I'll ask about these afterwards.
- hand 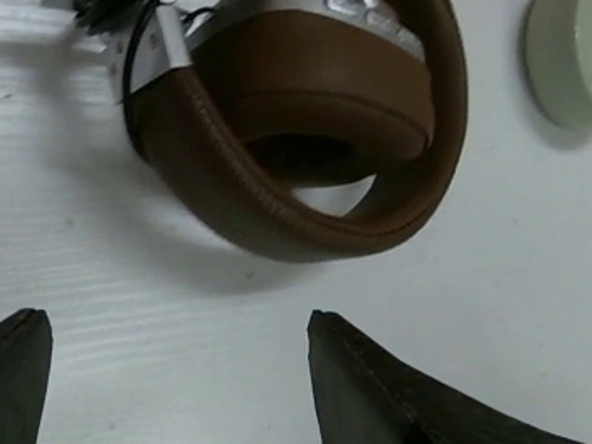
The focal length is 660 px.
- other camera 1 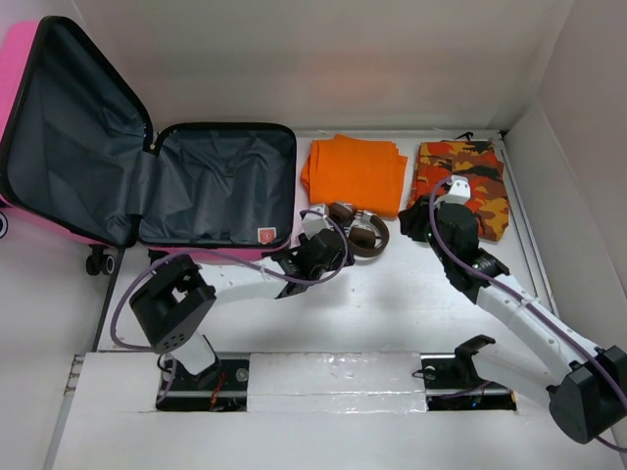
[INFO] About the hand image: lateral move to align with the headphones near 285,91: right 1 inch
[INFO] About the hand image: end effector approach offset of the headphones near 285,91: 2 inches
